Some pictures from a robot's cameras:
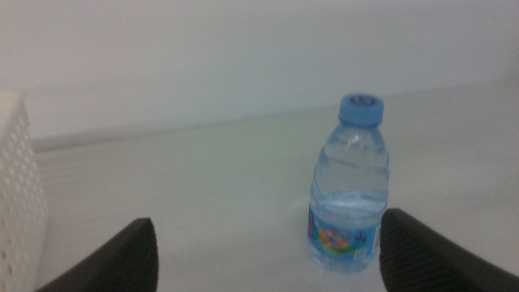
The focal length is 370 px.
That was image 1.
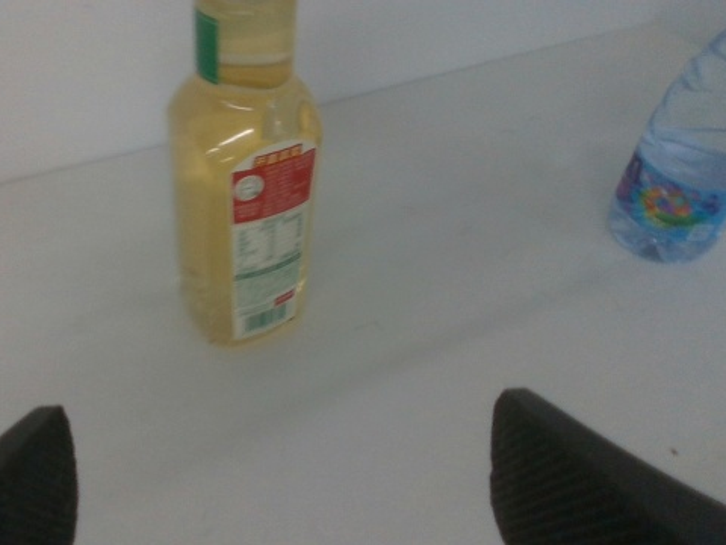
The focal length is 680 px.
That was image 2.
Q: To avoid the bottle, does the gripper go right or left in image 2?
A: right
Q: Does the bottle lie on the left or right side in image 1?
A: right
